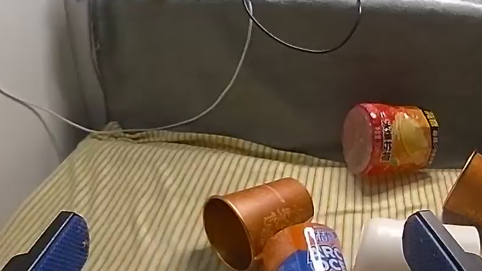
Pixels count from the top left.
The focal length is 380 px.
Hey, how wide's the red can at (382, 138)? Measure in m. about 0.074 m
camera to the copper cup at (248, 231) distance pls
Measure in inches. about 11.2 in
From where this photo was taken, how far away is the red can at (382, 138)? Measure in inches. about 15.1 in
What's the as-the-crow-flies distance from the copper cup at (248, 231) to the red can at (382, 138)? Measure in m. about 0.188 m
